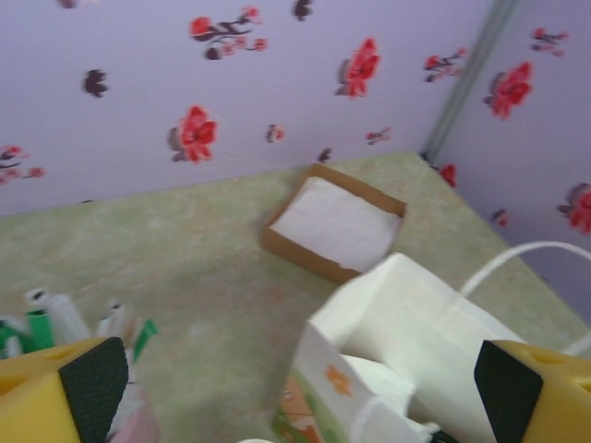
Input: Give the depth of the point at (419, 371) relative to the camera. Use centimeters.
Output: 36.8 cm
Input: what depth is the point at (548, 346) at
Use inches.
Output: 23.0 in
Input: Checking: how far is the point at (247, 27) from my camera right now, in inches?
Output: 21.7 in
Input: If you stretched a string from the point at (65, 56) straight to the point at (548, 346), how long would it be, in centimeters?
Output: 84.4 cm
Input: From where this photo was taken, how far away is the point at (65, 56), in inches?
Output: 19.0 in
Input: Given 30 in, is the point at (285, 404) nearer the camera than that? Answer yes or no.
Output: Yes
